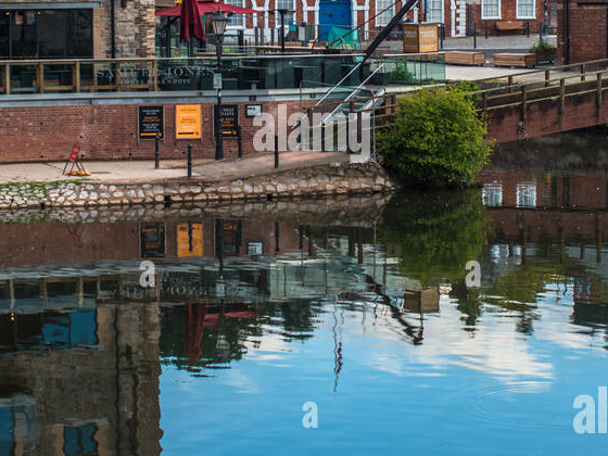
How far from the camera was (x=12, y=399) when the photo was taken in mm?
20934

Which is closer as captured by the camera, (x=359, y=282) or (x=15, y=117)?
(x=359, y=282)

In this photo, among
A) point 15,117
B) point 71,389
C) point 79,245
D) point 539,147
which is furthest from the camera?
point 539,147

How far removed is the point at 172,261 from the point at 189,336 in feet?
17.8

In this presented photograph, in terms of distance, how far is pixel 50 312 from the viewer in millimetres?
25850

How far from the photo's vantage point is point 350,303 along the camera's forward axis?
26621mm

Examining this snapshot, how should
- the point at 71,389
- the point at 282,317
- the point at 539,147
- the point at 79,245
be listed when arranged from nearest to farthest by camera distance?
the point at 71,389 < the point at 282,317 < the point at 79,245 < the point at 539,147

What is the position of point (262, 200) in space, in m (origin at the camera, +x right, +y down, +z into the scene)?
(-0.94, -0.62, 35.31)

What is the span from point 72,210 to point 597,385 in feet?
51.6

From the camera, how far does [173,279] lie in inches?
1115

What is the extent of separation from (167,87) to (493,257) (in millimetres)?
10661

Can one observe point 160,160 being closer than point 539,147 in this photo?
Yes

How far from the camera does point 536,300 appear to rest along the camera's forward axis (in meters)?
26.7

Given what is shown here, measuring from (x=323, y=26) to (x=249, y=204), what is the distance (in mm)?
30635

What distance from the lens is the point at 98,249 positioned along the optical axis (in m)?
30.6

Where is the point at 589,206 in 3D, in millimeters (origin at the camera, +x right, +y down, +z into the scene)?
(6655, -495, 36750)

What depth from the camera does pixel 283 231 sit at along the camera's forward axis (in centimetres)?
3239

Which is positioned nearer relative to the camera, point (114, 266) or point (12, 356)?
point (12, 356)

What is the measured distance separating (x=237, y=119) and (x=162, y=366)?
15600 millimetres

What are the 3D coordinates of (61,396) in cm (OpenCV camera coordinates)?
(-324, 226, 2115)

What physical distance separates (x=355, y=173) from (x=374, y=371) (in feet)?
48.9

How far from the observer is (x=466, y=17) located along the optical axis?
6737 centimetres

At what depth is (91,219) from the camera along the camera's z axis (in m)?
33.3
